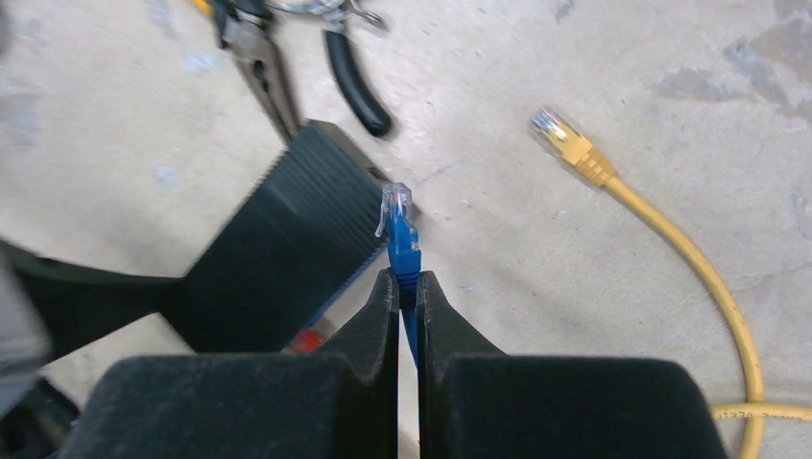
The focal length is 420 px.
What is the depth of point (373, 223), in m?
0.193
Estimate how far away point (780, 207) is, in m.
0.177
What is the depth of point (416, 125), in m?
0.208
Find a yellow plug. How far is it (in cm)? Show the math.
Location: (579, 153)
Endpoints: (535, 116), (610, 178)
Span in the image = sqrt((610 - 535)^2 + (178 - 116)^2) = 97 px
Actual span ≈ 4.4 cm
Distance = focal length * actual span / span in the image = 420 * 4.4 / 97 = 19.1 cm
